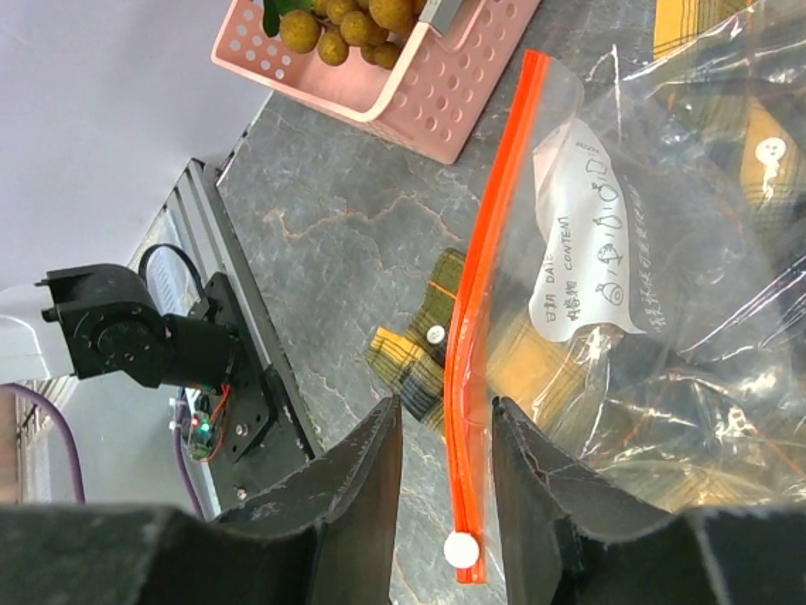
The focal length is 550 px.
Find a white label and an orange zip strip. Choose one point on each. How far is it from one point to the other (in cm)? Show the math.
White label: at (583, 283), depth ≈ 23.2 cm
Orange zip strip: at (463, 385), depth ≈ 23.1 cm
Gap in the image plane ≈ 6.6 cm
Depth gap = 23.2 - 23.1 = 0.1 cm
Distance = sqrt(gap in the image plane^2 + depth gap^2) = sqrt(6.6^2 + 0.1^2) = 6.6 cm
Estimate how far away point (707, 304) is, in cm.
26.1
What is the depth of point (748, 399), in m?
0.239
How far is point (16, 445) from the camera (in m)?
0.881
